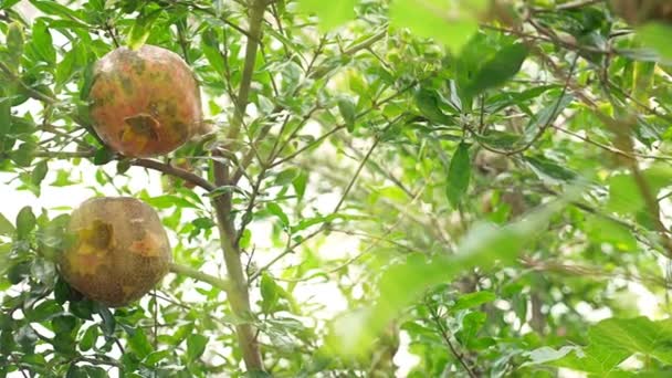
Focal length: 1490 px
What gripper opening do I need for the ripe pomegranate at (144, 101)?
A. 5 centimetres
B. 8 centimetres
B. 8 centimetres
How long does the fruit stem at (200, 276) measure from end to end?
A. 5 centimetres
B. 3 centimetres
A. 5 centimetres
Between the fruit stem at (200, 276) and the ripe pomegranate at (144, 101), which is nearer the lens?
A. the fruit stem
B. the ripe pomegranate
B. the ripe pomegranate
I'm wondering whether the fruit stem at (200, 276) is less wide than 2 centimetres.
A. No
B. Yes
B. Yes
